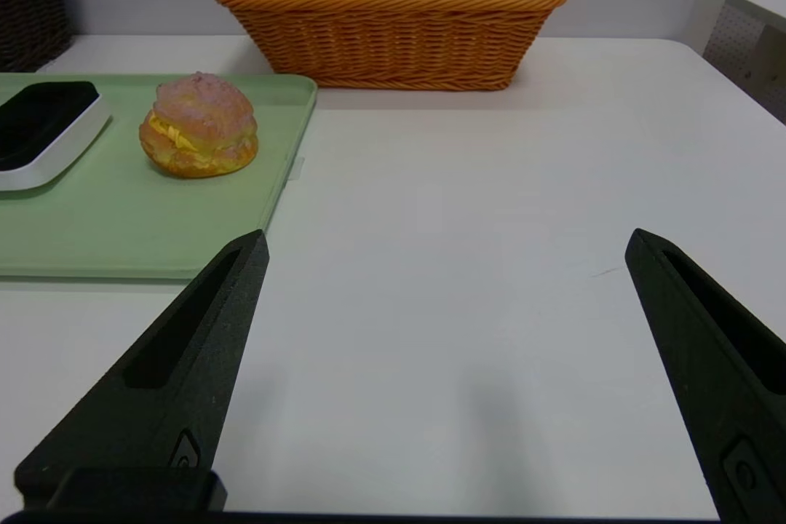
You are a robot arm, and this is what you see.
Prompt: If the green tray seen at (118,220) were slid straight up to the top edge of the photo, would it still be in the left half?
Response: Yes

Prompt: After spinning the image a full circle, would the round bun lie right or left of centre?
Response: Left

Prompt: The round bun lands on which side, left or right, if the image is flipped top-to-bottom?
Response: Left

